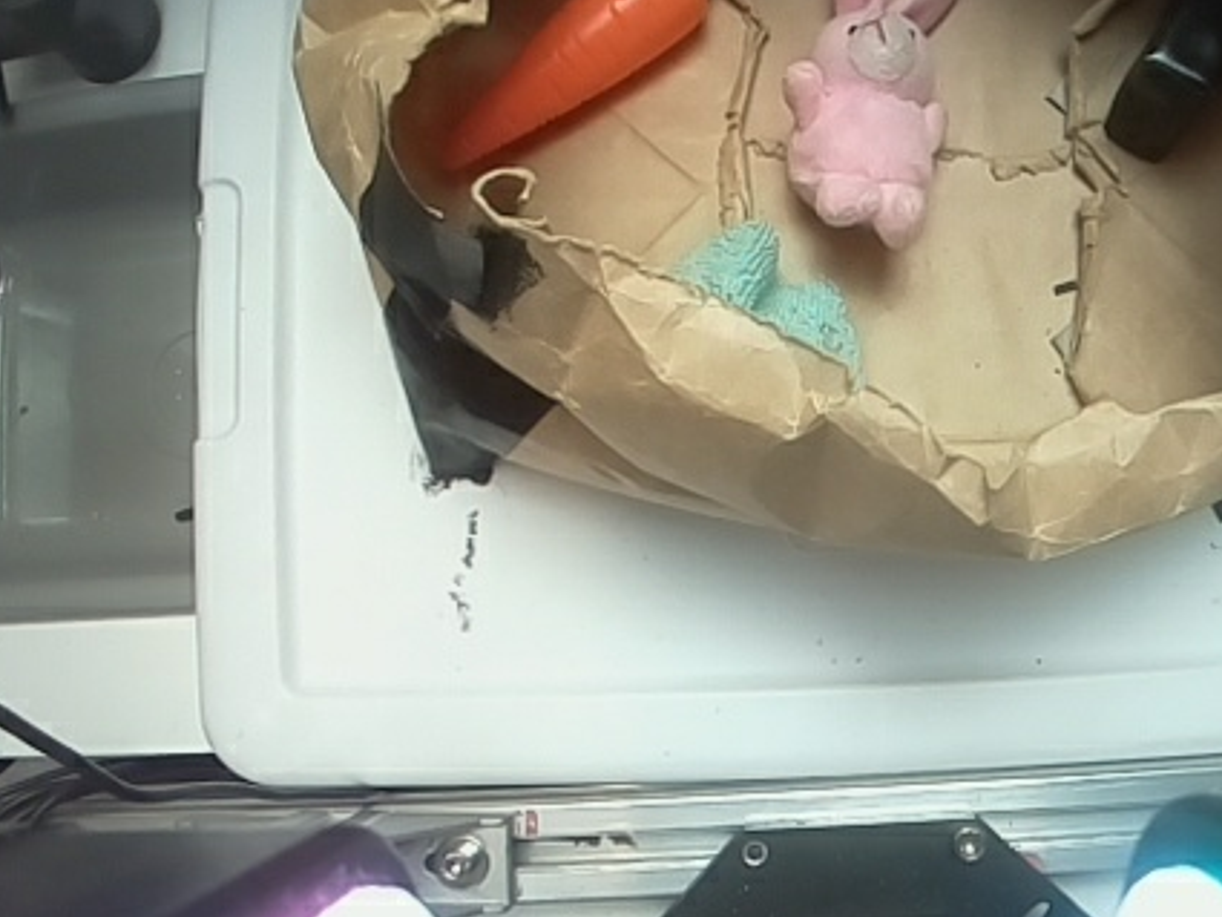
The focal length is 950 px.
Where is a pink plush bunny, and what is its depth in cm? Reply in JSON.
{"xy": [861, 99], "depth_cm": 26.0}
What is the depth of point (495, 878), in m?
0.27
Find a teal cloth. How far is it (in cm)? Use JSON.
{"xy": [734, 265], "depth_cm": 26.3}
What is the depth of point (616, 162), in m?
0.29
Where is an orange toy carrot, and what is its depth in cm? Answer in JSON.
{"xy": [645, 4], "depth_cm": 27.0}
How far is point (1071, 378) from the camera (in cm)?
28.4
